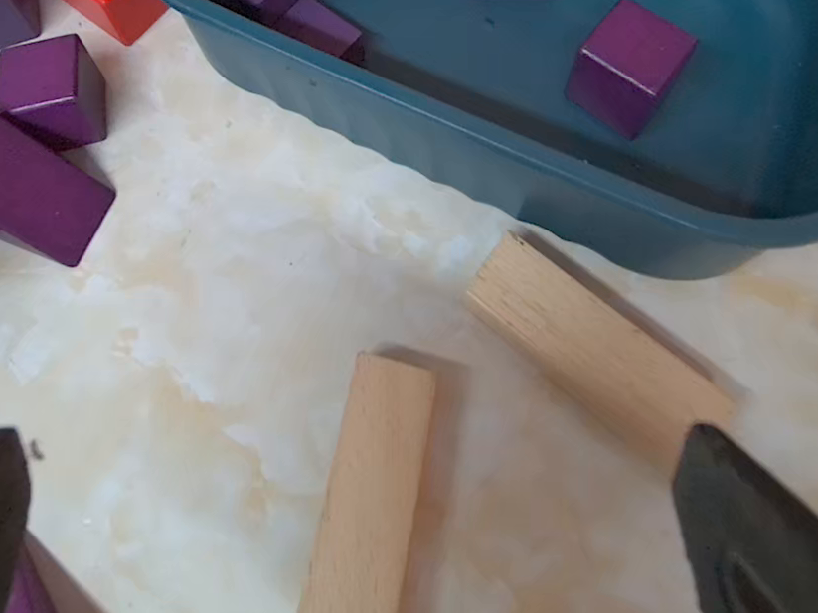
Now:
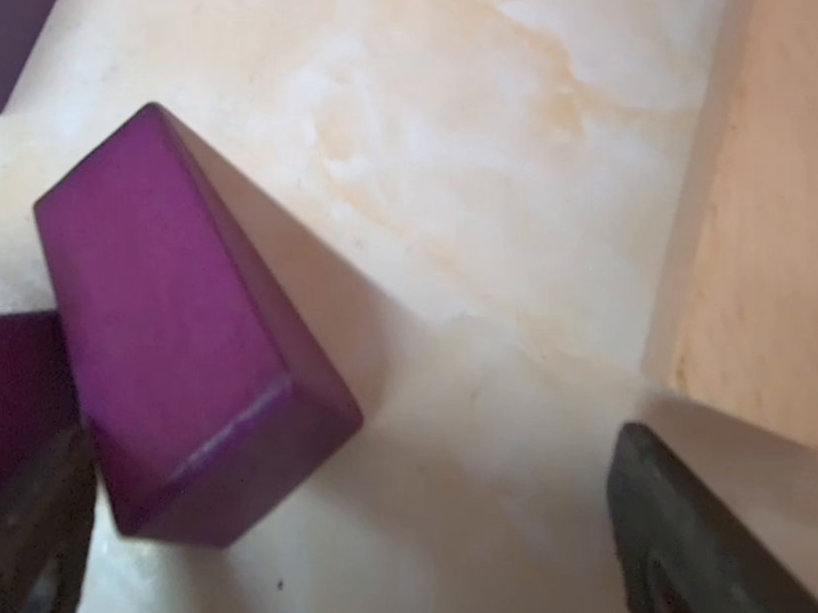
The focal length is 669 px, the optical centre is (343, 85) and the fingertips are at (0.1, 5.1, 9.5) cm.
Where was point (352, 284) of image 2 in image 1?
out of view
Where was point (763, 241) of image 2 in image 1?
[333, 591]
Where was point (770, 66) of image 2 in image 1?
[345, 479]
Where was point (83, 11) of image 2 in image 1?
out of view
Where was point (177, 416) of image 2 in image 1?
out of view
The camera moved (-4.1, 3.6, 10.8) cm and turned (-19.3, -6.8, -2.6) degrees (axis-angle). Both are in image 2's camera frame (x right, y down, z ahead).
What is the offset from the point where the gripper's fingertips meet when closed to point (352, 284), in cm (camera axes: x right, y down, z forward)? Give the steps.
In image 1: out of view, so can't triangulate
Estimated depth: about 11.0 cm
Right of the camera: about 0.1 cm
Down from the camera: about 3.0 cm
From the fingertips = (right, down, depth) - fingertips = (0.1, 3.0, 11.0) - (0.1, 5.1, 9.5) = (0.0, -2.1, 1.5) cm
Between the fingers? no
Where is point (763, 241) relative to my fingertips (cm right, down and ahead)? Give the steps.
In image 1: (333, 591)
Lens distortion: small
Corrected for the turn = (333, 591) rotated by (19.3, 6.8, 2.6) degrees = (394, 302)
Disparity in x = 394 - 763 = -369 px
Pixels from centre = 394 - 343 = 51 px
Depth = (focal length * move right - pixels from centre * move ahead) / disparity = (669 * (-4.1) - 51 * 10.8) / (-369) = (-2742.9 - 550.8) / (-369) = -3293.7 / (-369) = 8.9 cm
Right of the camera = (x - centre x) * depth / focal length = (763 - 343) * 8.9 / 669 = 5.6 cm
Down from the camera = (y - centre y) * depth / focal length = (241 - 85) * 8.9 / 669 = 2.1 cm
From the fingertips = (right, down, depth) - fingertips = (5.6, 2.1, 8.9) - (0.1, 5.1, 9.5) = (5.5, -3.0, -0.6) cm
Between the fingers? no
